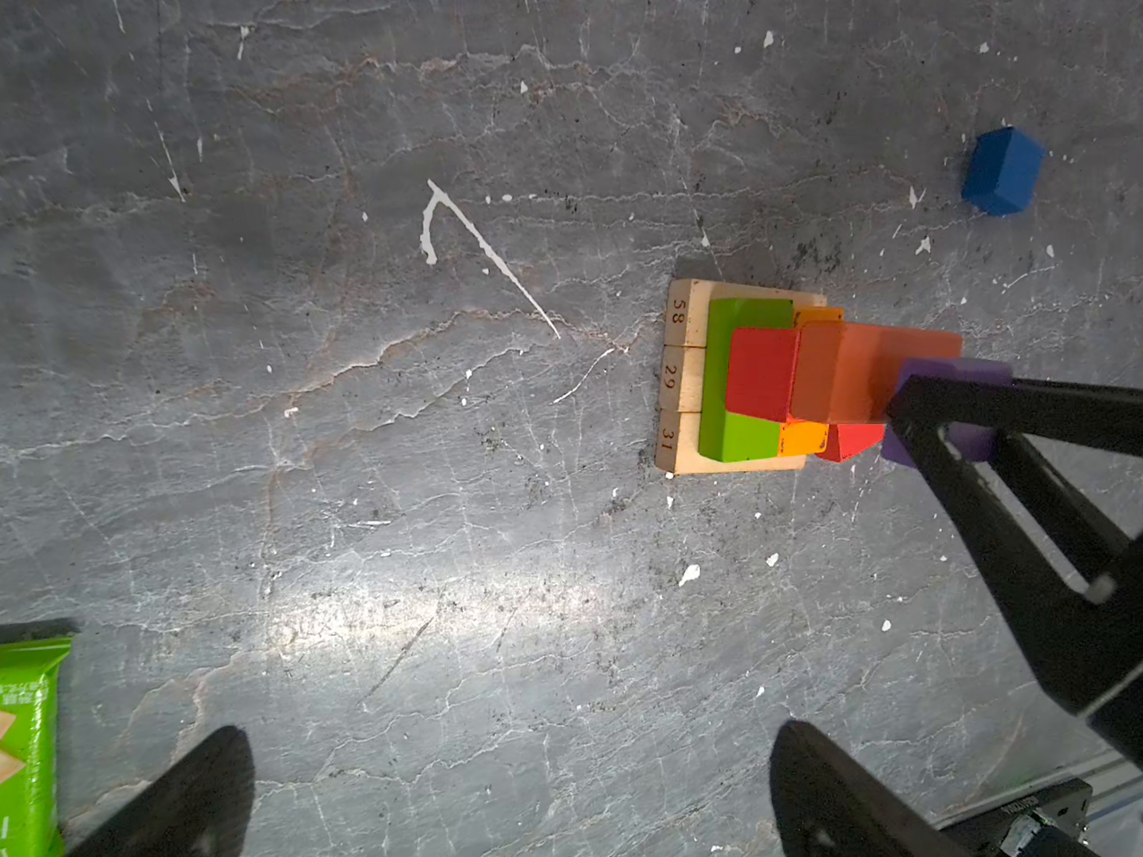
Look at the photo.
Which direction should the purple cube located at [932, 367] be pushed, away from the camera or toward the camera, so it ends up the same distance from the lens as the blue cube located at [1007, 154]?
away from the camera
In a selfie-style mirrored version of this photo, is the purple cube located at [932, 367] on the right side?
no
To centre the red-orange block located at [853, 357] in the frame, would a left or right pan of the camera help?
right
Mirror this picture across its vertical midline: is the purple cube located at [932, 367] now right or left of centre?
left
